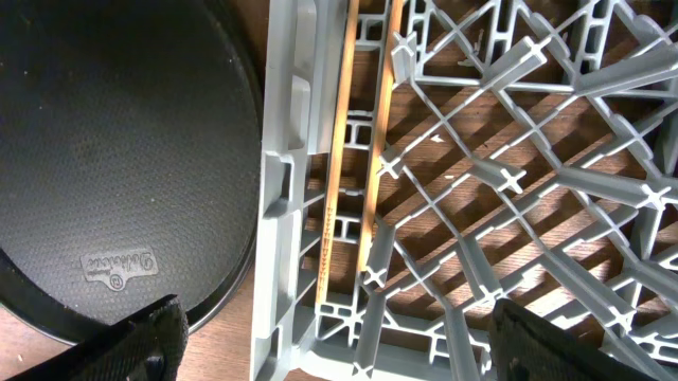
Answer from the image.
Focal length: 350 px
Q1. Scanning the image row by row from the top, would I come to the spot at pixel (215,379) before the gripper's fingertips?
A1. No.

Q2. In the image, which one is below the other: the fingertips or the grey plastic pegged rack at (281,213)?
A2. In the image, the fingertips are below the grey plastic pegged rack at (281,213).

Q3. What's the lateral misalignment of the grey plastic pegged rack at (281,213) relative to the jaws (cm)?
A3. It's 2.7cm to the left.

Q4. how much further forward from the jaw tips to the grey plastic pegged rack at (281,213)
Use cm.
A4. The grey plastic pegged rack at (281,213) is 7.9cm ahead.

